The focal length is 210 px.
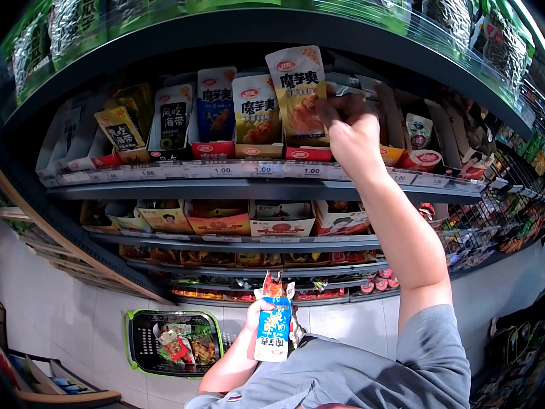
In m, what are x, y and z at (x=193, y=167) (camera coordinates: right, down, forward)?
(-0.127, -0.059, 0.316)

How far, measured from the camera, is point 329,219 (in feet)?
1.55

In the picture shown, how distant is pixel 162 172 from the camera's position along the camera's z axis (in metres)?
0.32

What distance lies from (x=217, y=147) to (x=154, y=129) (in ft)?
0.40

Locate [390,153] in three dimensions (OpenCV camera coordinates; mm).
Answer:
(210, -93, 325)

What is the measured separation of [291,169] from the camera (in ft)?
1.07

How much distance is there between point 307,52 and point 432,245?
0.31 metres

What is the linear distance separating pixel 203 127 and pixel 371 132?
0.27 metres

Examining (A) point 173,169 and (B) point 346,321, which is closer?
(A) point 173,169

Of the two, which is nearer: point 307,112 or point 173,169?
point 307,112

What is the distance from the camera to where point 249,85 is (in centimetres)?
24.6

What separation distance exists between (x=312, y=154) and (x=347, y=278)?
2.949 feet

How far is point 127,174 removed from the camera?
0.31 meters

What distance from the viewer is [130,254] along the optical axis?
2.367 feet

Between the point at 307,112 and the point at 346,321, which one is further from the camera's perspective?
the point at 346,321

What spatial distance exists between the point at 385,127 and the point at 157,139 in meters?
0.43

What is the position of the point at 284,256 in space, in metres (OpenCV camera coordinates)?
(0.045, 0.191, 0.753)

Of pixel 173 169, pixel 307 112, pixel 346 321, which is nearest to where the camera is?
pixel 307 112

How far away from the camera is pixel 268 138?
1.079 ft

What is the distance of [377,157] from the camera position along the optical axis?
23.1cm

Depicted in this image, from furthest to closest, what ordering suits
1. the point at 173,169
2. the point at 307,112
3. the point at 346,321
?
1. the point at 346,321
2. the point at 173,169
3. the point at 307,112

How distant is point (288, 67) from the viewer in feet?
0.76

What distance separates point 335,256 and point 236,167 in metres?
0.55
